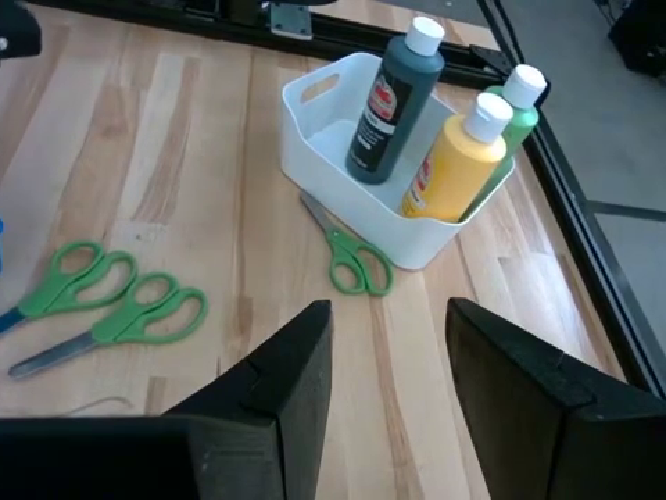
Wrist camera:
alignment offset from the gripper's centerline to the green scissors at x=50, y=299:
22 centimeters left, 8 centimeters down
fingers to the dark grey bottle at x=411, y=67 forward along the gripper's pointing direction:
29 centimeters
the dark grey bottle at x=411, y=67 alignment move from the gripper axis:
3 centimeters right, 7 centimeters up
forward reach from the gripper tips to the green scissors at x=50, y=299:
18 centimeters
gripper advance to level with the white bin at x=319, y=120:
39 centimeters
